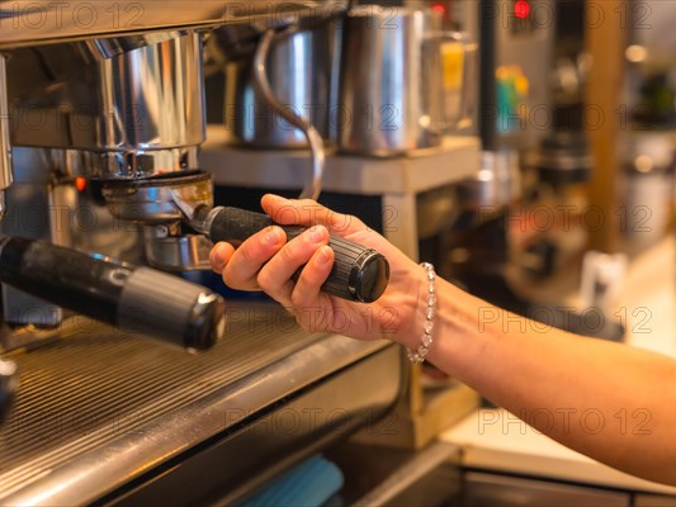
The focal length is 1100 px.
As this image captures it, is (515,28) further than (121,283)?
Yes

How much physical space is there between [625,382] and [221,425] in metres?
0.35

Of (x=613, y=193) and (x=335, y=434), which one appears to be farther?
(x=613, y=193)

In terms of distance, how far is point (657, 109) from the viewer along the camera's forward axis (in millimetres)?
2384

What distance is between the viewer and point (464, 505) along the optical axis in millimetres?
1016

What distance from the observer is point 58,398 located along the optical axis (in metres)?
0.71

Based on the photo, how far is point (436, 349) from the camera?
2.74ft

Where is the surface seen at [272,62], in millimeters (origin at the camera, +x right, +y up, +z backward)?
(-58, 167, -957)

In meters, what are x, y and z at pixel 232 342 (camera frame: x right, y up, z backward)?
(-0.08, -0.07, -0.84)

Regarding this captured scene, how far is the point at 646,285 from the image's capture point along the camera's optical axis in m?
1.63

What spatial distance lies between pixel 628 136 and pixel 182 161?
5.00 feet

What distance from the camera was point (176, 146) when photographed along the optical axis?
29.9 inches

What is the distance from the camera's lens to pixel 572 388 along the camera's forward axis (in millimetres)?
874

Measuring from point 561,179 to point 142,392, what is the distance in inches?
37.0

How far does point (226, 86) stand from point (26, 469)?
1.67 feet

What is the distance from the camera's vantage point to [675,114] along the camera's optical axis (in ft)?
8.01

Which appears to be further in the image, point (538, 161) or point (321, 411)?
point (538, 161)

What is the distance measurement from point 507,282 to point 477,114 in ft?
0.70

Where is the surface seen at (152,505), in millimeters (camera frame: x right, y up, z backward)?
(-111, -151, -660)

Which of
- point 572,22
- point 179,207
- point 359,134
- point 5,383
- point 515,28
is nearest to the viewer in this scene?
point 5,383

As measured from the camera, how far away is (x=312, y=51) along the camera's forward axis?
954 mm

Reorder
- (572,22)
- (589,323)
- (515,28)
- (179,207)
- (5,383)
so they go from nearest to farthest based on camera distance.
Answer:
(5,383)
(179,207)
(589,323)
(515,28)
(572,22)

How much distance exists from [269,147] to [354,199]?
0.31ft
